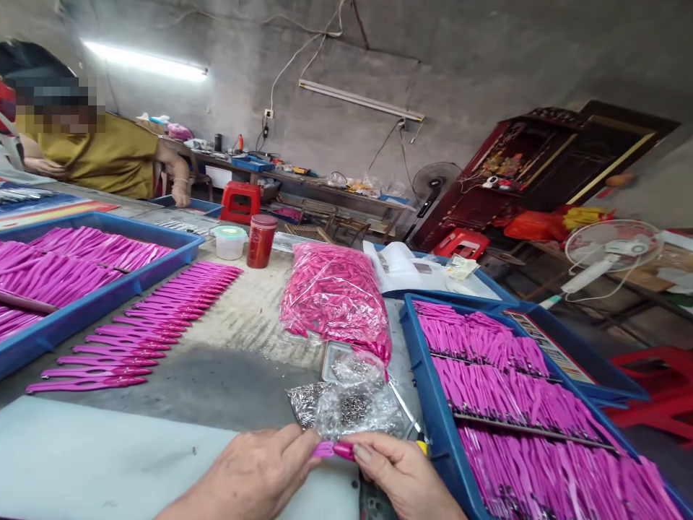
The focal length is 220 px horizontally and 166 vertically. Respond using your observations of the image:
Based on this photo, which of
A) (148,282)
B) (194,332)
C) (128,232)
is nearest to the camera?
(194,332)

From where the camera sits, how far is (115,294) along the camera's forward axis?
1.135 ft

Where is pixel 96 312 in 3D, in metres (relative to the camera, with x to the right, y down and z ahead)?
(-0.414, 0.115, 0.326)

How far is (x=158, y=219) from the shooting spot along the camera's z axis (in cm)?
69.9

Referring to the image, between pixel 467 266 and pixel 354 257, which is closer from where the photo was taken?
pixel 354 257

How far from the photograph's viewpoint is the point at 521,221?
7.410ft

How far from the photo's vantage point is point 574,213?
242.4cm

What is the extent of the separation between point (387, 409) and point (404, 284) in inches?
15.00

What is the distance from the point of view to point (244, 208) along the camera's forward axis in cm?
272.0

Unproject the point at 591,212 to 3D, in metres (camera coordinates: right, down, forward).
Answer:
(2.299, -0.589, 2.398)

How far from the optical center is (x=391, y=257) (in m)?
0.761

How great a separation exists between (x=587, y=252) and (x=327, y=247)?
6.635 feet

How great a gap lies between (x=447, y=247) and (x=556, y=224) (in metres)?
0.952

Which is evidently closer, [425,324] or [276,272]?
[425,324]

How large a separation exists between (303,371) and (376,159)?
9.159 ft

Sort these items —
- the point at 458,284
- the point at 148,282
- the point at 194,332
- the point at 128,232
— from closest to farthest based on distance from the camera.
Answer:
the point at 194,332
the point at 148,282
the point at 128,232
the point at 458,284

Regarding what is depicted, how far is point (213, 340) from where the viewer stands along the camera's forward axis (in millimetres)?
369

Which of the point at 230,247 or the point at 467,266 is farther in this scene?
the point at 467,266

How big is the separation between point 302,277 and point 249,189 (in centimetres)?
192.8

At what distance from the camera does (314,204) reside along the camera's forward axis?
2201mm

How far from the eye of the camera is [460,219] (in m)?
2.586

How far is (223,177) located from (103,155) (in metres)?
1.820

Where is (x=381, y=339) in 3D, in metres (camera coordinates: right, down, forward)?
(0.067, 0.208, 0.450)
